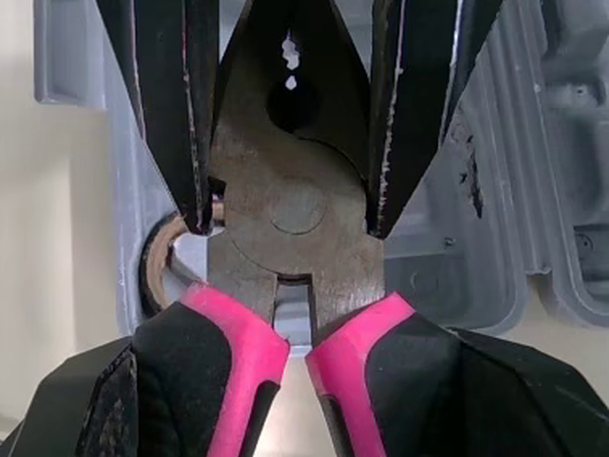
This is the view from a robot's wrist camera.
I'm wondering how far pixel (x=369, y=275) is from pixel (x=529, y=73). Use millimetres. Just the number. 144
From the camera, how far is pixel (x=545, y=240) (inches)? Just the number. 7.7
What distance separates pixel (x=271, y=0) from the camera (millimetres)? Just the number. 114
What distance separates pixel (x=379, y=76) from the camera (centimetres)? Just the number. 8.8
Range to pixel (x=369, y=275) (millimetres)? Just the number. 94
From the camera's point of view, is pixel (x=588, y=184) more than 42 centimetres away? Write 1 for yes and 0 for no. 0
